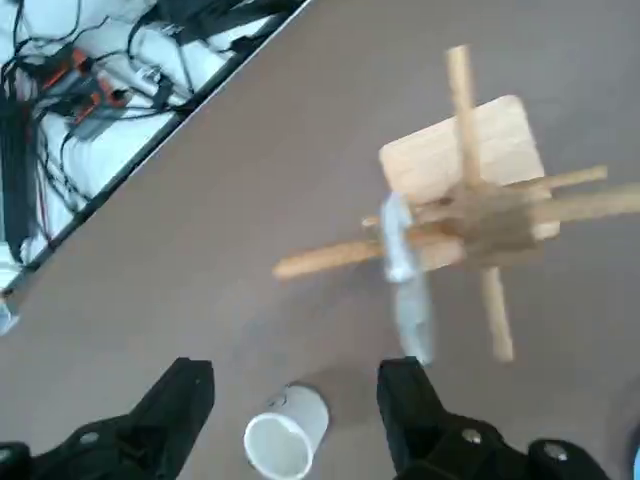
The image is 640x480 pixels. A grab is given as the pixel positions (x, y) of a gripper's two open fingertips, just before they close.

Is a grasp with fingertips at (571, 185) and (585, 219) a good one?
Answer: No

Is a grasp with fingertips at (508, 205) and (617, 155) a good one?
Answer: No

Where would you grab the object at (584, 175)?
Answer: [[553, 160], [564, 197]]

